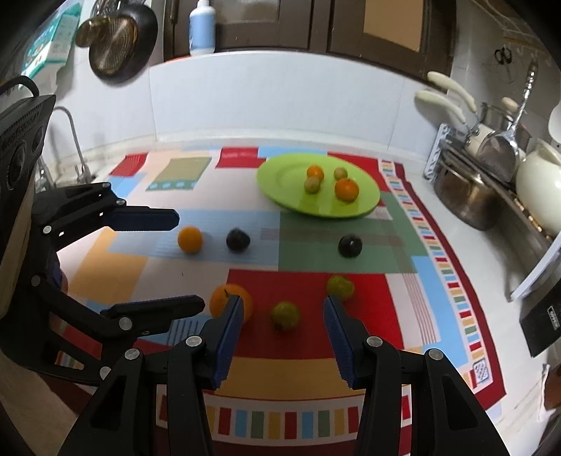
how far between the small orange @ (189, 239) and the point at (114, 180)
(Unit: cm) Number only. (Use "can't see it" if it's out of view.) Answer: 34.6
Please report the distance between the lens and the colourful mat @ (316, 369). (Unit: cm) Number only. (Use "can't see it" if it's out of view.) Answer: 15.8
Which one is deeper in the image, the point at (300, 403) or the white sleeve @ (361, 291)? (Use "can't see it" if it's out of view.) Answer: can't see it
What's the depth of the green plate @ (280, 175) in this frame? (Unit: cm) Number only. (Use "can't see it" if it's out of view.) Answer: 39.1
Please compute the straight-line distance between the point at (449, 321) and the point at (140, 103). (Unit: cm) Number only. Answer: 72.8
